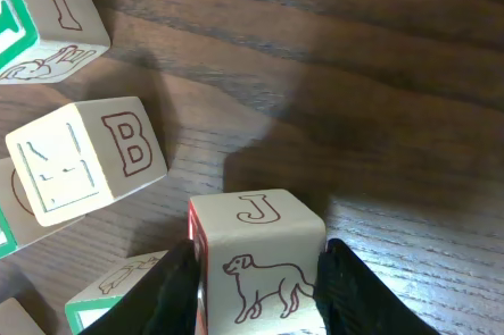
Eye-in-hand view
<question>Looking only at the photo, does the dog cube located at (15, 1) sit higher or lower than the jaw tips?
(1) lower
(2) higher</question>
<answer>(2) higher</answer>
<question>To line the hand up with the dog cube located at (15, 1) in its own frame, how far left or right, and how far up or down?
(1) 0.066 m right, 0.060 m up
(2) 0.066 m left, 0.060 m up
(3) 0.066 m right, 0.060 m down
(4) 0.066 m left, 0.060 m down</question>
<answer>(2) 0.066 m left, 0.060 m up</answer>
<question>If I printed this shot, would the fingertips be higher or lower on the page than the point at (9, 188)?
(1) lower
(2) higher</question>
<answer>(1) lower</answer>
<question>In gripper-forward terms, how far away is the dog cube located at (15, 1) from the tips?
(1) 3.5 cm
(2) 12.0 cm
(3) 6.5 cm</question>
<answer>(1) 3.5 cm</answer>
